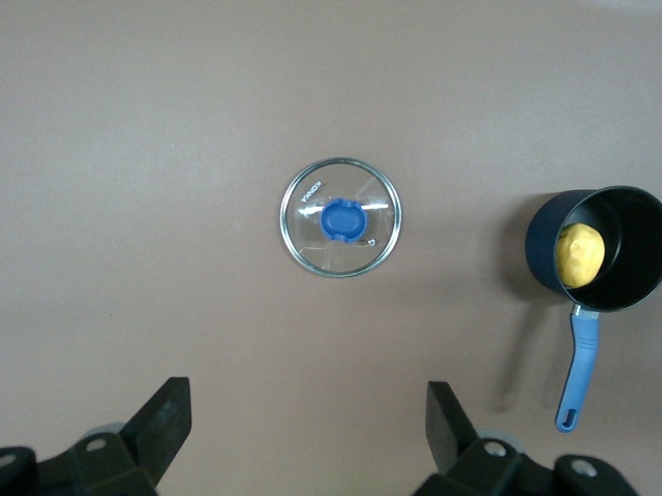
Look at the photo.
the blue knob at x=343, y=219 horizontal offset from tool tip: Right: 2.2 cm.
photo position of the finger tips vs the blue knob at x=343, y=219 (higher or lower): Lower.
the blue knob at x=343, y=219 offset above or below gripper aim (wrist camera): Up: 7.3 cm.
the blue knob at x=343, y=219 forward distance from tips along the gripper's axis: 37.0 cm.
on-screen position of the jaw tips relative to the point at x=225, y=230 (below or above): Below.
